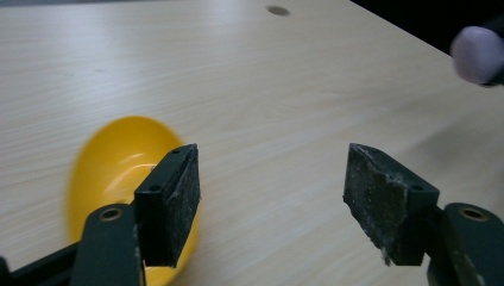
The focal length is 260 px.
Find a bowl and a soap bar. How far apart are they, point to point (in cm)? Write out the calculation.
Bowl: at (115, 166), depth ≈ 19.3 cm
Soap bar: at (479, 54), depth ≈ 22.6 cm
Offset across the image ≈ 31.8 cm
Depth offset = 22.6 - 19.3 = 3.3 cm
Total distance = sqrt(offset across the image^2 + depth offset^2) = sqrt(31.8^2 + 3.3^2) = 32.0 cm
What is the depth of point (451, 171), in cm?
29.4
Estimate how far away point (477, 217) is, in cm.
6.2
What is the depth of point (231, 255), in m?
0.193
